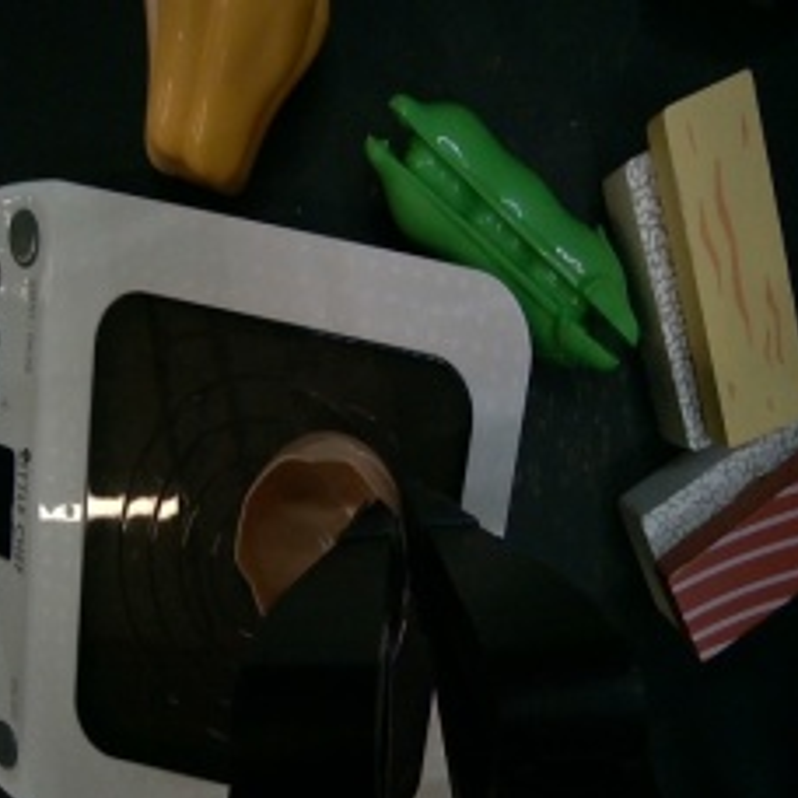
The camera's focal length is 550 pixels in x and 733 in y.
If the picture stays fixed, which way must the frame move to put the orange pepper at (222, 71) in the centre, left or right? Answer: left
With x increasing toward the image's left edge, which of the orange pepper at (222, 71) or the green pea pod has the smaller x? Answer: the green pea pod
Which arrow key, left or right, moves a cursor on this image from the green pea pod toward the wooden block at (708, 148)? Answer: right
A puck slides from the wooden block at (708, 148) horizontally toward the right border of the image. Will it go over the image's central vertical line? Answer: no
